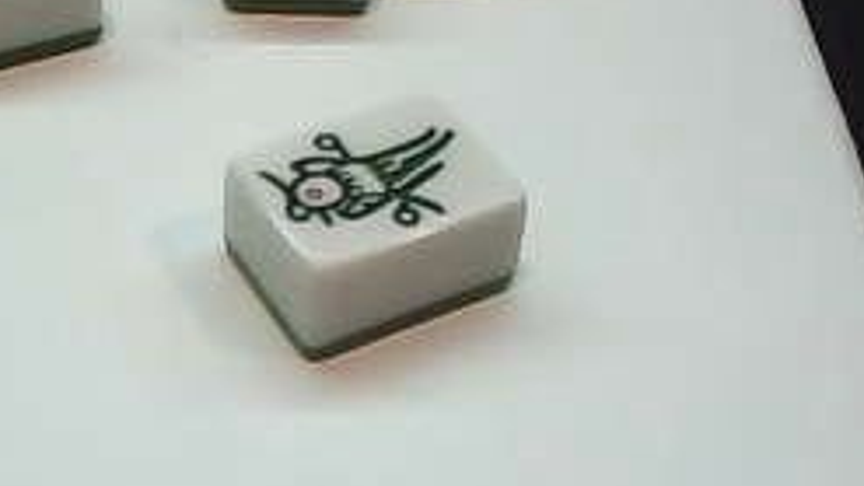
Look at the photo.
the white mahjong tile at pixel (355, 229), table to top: 2 cm.
